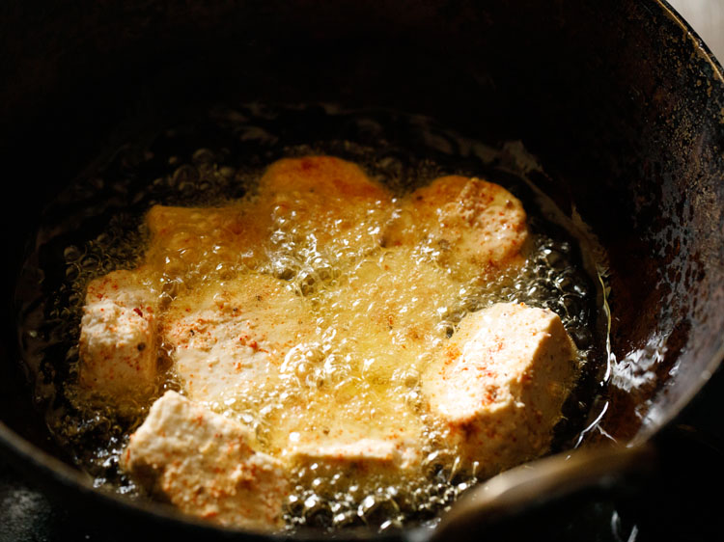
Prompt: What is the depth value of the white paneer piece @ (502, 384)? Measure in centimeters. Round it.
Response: 27 cm

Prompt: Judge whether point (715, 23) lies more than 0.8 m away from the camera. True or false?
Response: false

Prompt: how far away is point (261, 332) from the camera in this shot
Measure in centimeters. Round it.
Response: 29 cm

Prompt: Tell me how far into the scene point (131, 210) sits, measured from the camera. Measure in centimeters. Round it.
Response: 32 cm

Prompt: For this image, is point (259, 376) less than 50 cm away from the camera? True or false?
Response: true

